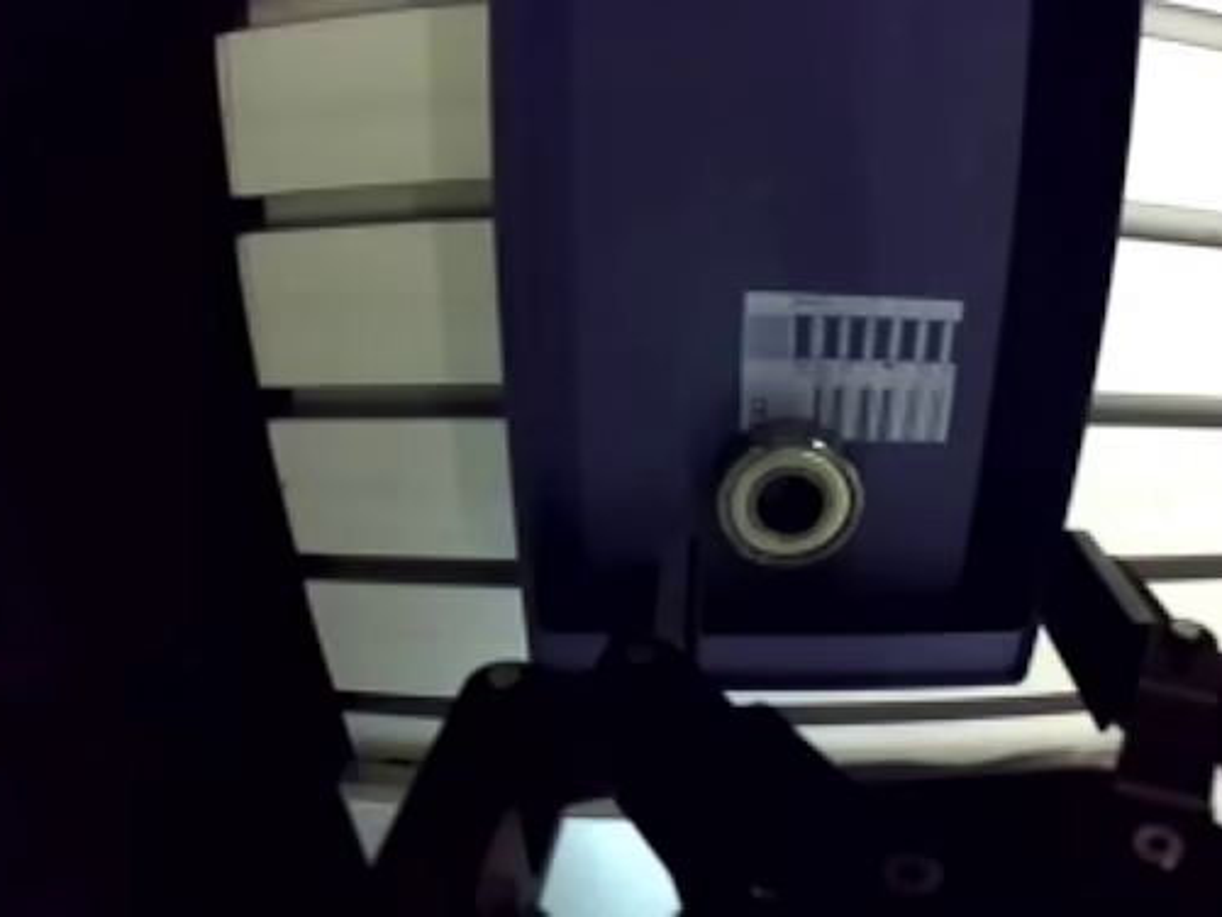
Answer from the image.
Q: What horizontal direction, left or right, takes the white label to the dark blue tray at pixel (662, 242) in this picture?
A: left
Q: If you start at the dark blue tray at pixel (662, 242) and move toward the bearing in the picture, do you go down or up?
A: down
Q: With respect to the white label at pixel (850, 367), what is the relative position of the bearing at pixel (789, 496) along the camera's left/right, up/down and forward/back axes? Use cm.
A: left by 1.3cm; down by 3.0cm; forward by 1.0cm
